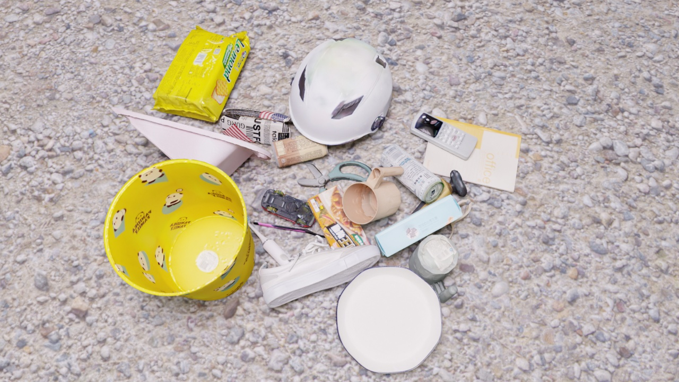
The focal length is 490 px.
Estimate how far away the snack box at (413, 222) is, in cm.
97.4
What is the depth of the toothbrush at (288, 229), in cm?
103.5
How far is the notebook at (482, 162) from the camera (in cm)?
109.9
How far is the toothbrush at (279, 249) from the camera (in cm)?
101.1
